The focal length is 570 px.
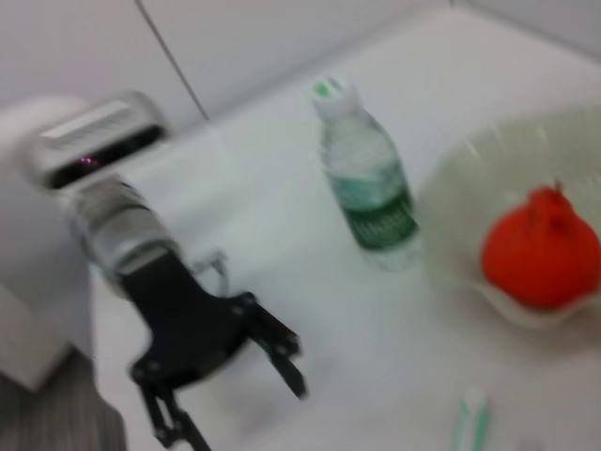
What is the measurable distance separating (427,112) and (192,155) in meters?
0.32

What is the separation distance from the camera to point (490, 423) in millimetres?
370

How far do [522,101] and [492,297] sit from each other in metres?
0.30

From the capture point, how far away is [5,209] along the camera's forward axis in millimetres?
819

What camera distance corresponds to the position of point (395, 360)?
42.8 centimetres

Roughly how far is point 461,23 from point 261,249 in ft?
1.39

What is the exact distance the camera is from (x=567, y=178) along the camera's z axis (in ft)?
1.59

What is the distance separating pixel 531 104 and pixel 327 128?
275 mm

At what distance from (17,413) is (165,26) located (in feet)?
4.03

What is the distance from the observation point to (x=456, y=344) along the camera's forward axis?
0.42 m

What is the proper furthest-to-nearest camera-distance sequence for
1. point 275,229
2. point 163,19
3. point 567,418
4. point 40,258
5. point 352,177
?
point 40,258 → point 163,19 → point 275,229 → point 352,177 → point 567,418

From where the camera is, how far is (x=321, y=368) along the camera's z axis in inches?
17.61

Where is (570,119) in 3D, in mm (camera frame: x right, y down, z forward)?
(220, -89, 478)

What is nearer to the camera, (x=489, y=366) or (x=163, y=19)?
(x=489, y=366)

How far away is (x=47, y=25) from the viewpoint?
711 millimetres

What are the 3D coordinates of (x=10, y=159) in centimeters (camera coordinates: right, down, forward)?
(-40.0, -9.1, 77.6)

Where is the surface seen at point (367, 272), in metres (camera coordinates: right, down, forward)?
(0.054, 0.041, 0.501)

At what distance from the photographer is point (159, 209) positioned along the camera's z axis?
69.9 cm

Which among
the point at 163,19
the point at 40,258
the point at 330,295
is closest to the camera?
the point at 330,295

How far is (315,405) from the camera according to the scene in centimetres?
42.6

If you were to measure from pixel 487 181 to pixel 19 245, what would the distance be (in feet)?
2.27

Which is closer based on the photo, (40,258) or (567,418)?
(567,418)
